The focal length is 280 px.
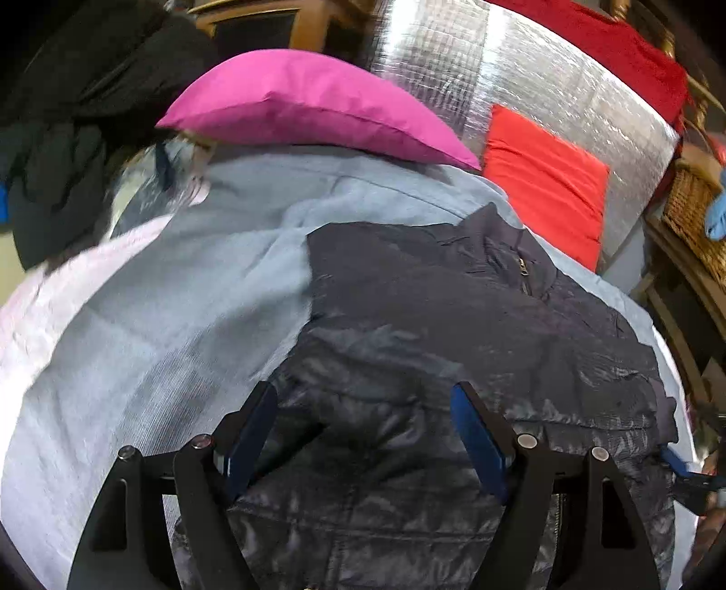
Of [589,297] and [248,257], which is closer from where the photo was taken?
[248,257]

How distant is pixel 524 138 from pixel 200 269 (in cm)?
79.8

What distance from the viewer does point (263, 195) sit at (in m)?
0.365

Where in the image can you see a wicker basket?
[694,213]

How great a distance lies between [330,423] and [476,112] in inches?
33.61

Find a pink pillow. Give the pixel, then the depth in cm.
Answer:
(309, 109), 25.7 cm

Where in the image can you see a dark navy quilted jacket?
(454,327)

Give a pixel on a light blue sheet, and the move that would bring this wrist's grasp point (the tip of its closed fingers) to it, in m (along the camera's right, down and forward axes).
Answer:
[182,295], offset (-0.177, -0.051, 0.102)

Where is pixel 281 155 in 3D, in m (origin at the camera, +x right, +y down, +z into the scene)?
(-0.120, -0.233, 0.354)

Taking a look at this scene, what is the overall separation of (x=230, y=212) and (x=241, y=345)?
243 mm

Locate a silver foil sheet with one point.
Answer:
[522, 77]

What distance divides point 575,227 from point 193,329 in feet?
2.625

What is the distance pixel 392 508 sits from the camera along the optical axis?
13.3cm

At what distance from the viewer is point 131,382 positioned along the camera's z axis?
155 millimetres

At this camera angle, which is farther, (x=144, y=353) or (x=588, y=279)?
(x=588, y=279)

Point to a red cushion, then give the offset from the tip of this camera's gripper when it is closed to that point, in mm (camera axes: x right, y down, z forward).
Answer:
[549, 182], offset (485, -370, 408)

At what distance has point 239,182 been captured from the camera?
0.357 m

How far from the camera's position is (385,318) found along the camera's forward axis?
211 millimetres

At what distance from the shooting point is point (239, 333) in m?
0.217

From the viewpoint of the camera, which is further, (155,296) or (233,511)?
(155,296)

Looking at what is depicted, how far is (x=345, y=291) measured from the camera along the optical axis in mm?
219

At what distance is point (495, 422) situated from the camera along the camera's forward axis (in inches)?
3.12

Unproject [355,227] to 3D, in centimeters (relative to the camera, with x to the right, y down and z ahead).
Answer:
(-0.8, -9.7, 30.9)
